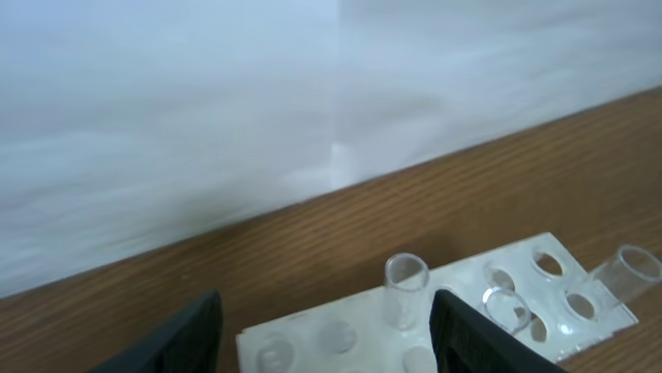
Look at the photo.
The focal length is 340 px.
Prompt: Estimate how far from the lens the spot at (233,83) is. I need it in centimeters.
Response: about 22.2 cm

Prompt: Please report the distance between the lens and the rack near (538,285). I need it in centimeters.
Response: about 16.9 cm

